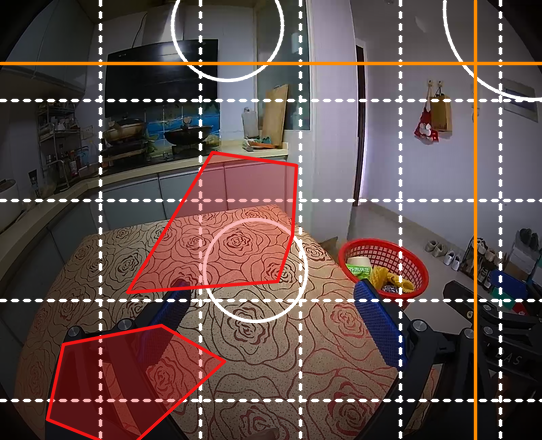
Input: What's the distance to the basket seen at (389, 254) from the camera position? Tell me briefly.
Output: 45 centimeters or so.
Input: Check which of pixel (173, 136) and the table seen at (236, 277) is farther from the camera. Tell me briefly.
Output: pixel (173, 136)
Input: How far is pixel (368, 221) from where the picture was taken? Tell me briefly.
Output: Depth: 206 centimeters.
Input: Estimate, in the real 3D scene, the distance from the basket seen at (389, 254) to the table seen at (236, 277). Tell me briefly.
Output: Roughly 37 centimeters in a straight line.
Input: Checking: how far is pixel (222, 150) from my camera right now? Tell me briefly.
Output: Around 125 centimeters.
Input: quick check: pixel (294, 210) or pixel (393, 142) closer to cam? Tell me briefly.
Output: Going with pixel (294, 210).
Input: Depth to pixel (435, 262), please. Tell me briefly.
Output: About 135 centimeters.
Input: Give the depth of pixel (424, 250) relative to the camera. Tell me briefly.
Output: It's about 152 centimeters away.
